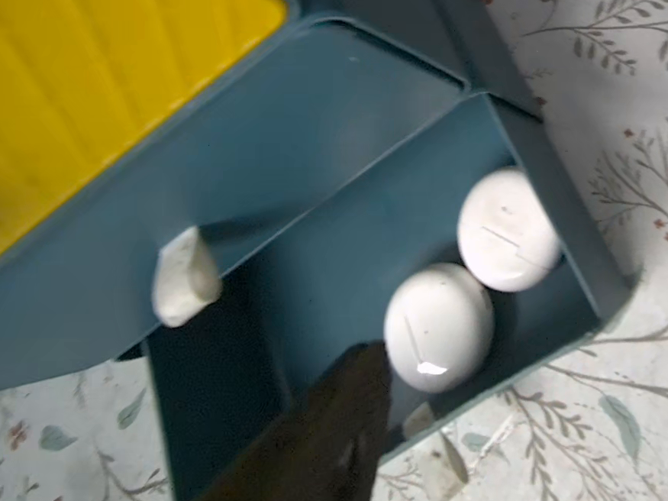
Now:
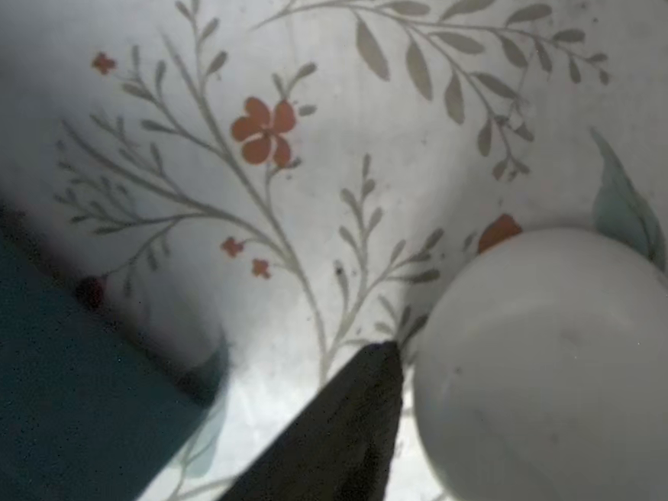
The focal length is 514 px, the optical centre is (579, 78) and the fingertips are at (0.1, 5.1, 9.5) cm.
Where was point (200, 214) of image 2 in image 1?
[649, 205]
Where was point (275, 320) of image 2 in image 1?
out of view
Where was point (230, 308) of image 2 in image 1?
[649, 253]
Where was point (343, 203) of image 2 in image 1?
out of view
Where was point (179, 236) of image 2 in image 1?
[636, 213]
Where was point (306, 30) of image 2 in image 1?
out of view
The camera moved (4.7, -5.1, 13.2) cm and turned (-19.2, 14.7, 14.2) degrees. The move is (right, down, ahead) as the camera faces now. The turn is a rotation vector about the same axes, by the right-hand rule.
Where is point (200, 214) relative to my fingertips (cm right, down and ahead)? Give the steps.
Same point in image 1: (649, 205)
Lens distortion: small
Without the rotation = (649, 205) rotated by (19.2, -14.7, -14.2) degrees = (523, 27)
Parallax in x = 523 - 200 = 323 px
Pixels from centre = 523 - 579 = -56 px
Depth = (focal length × move right - pixels from centre × move ahead) / parallax = (514 × 4.7 - (-56) × 13.2) / 323 = (2415.8 - (-739.2)) / 323 = 3155 / 323 = 9.8 cm
Right of the camera ≈ -7.2 cm
Down from the camera ≈ 2.4 cm
Offset = (right, down, depth) - fingertips = (-7.2, 2.4, 9.8) - (0.1, 5.1, 9.5) = (-7.3, -2.7, 0.3) cm
Would the fingertips close on that exact spot? no
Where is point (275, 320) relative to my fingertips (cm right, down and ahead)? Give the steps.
Same point in image 1: out of view, so can't triangulate
Estimated depth ≈ 10.1 cm
Right of the camera ≈ -6.0 cm
Down from the camera ≈ 4.4 cm
Offset = (right, down, depth) - fingertips = (-6.0, 4.4, 10.1) - (0.1, 5.1, 9.5) = (-6.1, -0.7, 0.6) cm
Would the fingertips close on that exact spot? no
